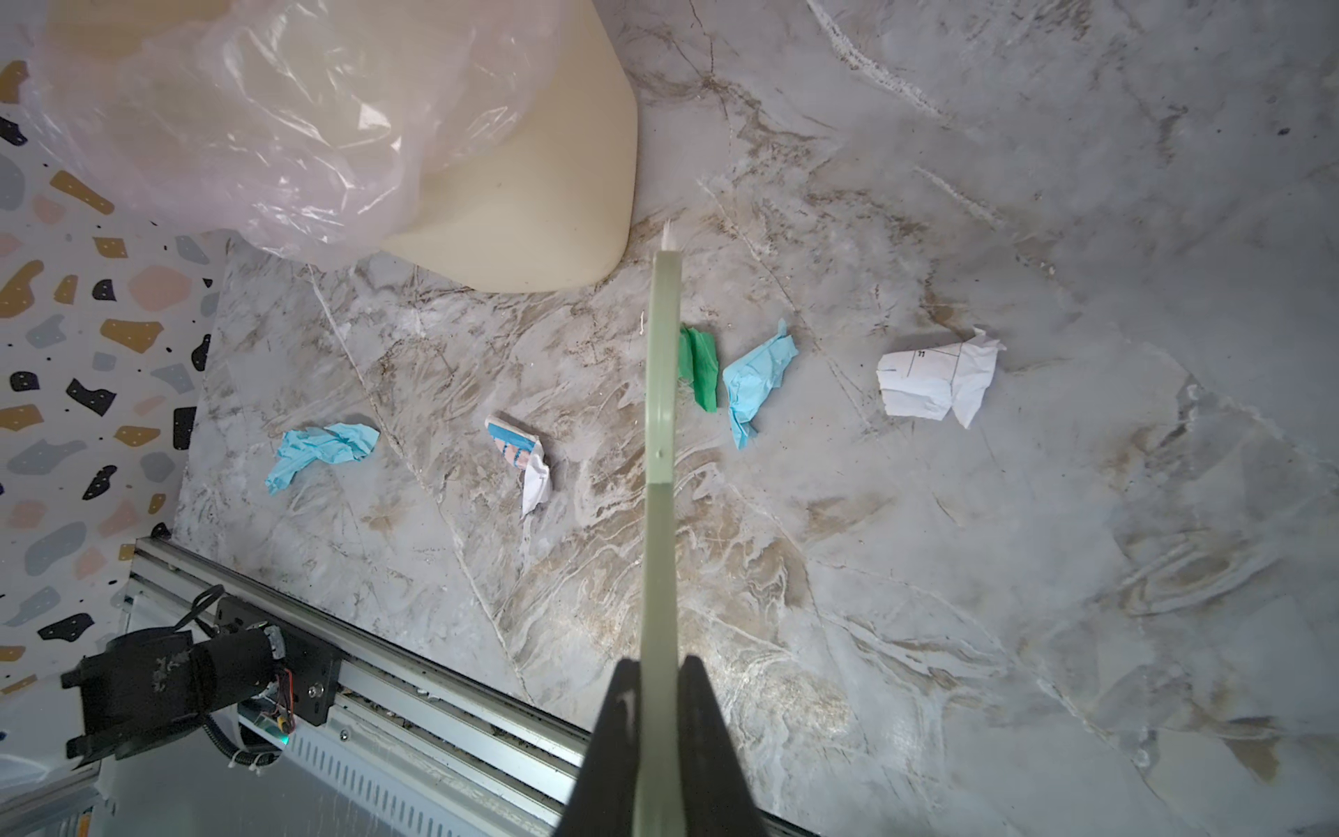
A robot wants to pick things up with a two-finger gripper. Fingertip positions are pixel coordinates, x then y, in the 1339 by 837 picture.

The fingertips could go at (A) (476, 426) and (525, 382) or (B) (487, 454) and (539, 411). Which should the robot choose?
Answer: B

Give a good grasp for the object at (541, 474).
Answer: [[504, 468], [554, 435]]

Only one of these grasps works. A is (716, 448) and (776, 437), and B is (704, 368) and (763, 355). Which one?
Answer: A

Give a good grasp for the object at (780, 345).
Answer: [[720, 361], [787, 402]]

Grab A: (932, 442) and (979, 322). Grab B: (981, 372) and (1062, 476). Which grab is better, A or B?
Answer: A

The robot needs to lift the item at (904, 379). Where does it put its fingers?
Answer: [[861, 378], [1019, 367]]

